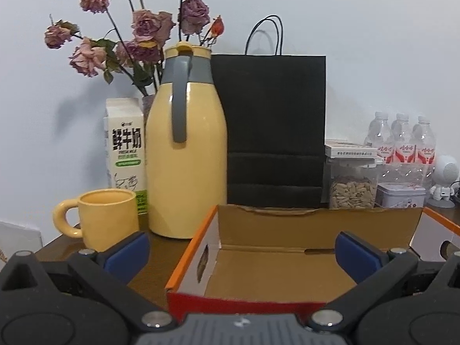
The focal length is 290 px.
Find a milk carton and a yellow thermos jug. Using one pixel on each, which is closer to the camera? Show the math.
Milk carton: pixel (126, 143), depth ≈ 52.5 cm
Yellow thermos jug: pixel (186, 167), depth ≈ 43.4 cm
Comparison: 43.4 < 52.5
Closer to the camera: yellow thermos jug
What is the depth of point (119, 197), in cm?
44.4
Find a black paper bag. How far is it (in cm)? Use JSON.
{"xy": [276, 136], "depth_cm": 57.0}
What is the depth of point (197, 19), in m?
0.474
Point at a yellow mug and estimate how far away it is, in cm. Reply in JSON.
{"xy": [104, 217], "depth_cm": 37.2}
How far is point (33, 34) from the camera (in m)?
0.668
